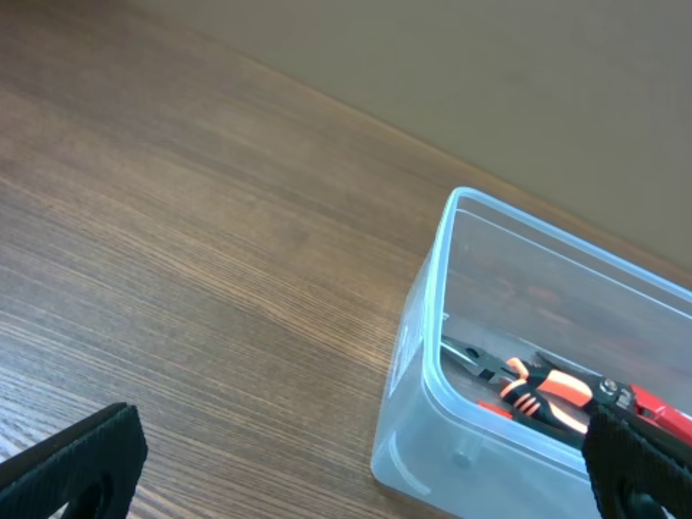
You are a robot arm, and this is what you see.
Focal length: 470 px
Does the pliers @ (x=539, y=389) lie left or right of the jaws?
Right
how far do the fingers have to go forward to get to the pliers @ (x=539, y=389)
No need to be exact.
0.20 metres
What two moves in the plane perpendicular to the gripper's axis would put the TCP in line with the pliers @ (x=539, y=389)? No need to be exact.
0.13 metres to the right and 0.16 metres down
